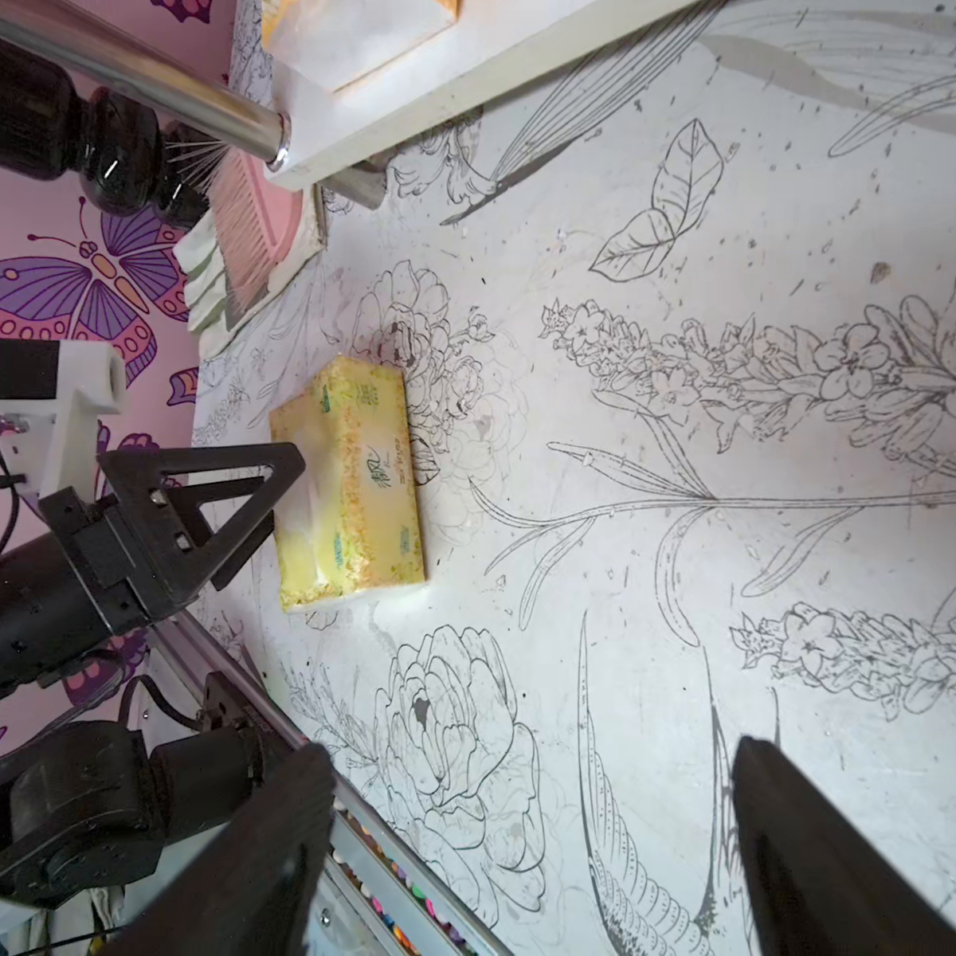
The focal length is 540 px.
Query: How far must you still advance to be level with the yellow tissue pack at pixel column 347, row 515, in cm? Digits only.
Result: 17.7
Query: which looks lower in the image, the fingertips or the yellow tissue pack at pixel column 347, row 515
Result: the fingertips
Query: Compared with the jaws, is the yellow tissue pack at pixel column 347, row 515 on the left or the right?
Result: left
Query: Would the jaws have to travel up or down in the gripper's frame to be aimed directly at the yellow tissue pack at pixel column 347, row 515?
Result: down
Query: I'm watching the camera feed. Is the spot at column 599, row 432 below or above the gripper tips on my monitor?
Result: above
